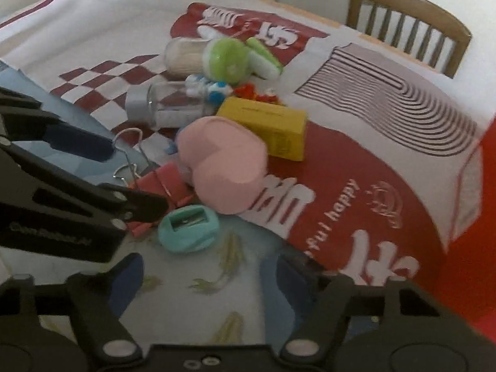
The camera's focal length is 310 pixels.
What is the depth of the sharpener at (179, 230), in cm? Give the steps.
Physical span ≈ 4.0 cm
Endpoints: (157, 234), (219, 223)
Span in pixels = √((219 − 157)² + (234 − 223)²) = 63 px
Depth = focal length × physical span ÷ span in pixels = 310 × 4.0 ÷ 63 = 19.7 cm
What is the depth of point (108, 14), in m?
0.491
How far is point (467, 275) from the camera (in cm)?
14.7
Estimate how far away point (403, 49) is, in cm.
90.4
